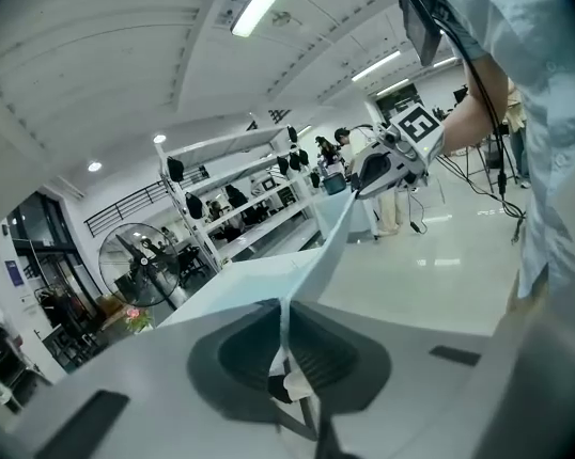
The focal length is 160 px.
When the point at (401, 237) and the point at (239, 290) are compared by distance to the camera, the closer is the point at (239, 290).
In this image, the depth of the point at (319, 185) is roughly 263 cm.
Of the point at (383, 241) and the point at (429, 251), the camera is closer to the point at (429, 251).
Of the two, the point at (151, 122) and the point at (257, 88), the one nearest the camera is the point at (151, 122).
